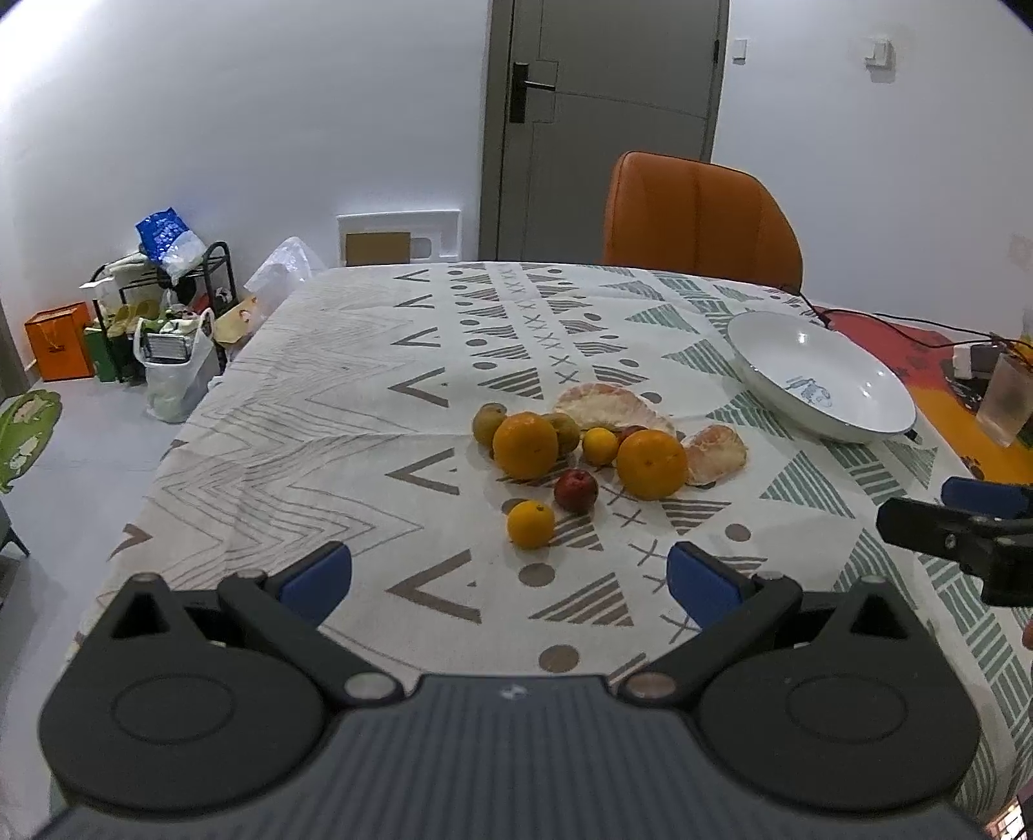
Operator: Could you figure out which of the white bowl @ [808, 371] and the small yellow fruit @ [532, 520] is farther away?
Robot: It's the white bowl.
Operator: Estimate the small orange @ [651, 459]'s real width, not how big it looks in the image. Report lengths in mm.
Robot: The small orange @ [651, 459]: about 42 millimetres.
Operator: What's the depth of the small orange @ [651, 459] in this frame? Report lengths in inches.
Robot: That's 11 inches.
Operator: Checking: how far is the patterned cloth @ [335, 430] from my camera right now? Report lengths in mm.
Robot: Depth: 310 millimetres.
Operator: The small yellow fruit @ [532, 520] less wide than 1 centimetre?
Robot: no
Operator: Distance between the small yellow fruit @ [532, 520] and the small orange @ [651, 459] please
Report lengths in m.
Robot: About 0.08 metres, straight-line.
